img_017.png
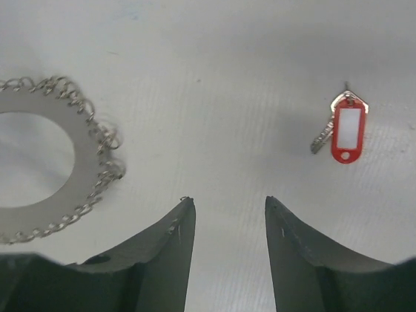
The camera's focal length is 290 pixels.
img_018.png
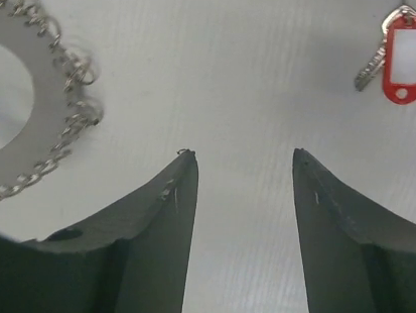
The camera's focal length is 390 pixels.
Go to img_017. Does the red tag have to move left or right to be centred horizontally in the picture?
left
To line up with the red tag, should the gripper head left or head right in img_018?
right
